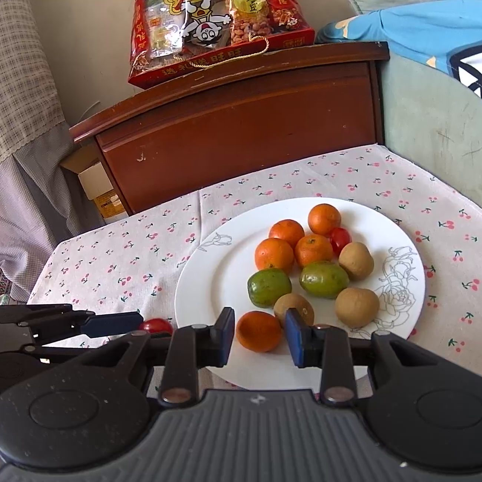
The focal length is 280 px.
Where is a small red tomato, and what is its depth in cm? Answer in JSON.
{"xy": [340, 236], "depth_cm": 22.3}
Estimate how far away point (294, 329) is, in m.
0.107
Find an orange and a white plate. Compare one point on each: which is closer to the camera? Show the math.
Orange: at (257, 333), depth: about 16.6 cm
White plate: at (212, 281), depth: about 23.6 cm
Comparison: 16.6 < 23.6
Answer: orange
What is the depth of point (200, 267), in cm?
24.8
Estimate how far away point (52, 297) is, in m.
0.292
